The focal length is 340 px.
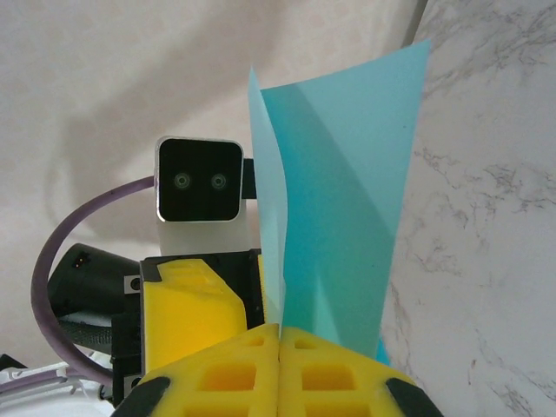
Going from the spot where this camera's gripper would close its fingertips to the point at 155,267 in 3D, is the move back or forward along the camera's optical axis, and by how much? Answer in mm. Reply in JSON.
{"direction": "forward", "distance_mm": 42}

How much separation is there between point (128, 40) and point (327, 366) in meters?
0.651

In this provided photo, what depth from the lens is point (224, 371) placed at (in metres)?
0.071

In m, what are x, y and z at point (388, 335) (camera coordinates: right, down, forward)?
(0.134, 0.150, 0.410)

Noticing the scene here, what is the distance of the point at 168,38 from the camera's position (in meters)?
0.581

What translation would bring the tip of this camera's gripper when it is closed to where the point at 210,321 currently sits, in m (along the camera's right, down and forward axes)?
(-0.020, -0.004, 0.007)

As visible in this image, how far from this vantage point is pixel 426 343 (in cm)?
34.5

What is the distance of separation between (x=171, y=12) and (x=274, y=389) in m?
0.655

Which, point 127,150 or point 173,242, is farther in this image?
point 127,150

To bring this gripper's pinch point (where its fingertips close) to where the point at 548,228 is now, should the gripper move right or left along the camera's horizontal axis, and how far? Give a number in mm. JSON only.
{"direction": "right", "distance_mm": 202}

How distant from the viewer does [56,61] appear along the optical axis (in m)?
0.558

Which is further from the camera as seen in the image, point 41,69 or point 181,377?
point 41,69

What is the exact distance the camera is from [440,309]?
34.0 cm

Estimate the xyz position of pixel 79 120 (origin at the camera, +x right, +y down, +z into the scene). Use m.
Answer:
(-0.342, -0.157, 0.584)

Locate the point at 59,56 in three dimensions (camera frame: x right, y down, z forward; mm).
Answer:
(-359, -254, 557)

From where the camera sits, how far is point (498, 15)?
37.2 centimetres

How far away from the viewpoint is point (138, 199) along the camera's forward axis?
2.020ft

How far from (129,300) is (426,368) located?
29.8 centimetres

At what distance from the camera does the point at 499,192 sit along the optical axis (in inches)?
12.10

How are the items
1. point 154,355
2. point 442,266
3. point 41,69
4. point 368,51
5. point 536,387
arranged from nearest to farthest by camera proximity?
point 154,355 → point 536,387 → point 442,266 → point 41,69 → point 368,51

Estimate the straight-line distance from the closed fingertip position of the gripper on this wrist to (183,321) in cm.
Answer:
3.0

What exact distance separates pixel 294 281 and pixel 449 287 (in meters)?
0.279

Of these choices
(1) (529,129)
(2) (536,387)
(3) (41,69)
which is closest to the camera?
(2) (536,387)

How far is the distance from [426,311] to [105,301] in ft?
1.004

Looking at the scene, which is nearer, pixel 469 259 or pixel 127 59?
pixel 469 259

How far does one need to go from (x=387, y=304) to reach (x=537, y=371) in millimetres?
200

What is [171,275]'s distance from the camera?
4.83 inches
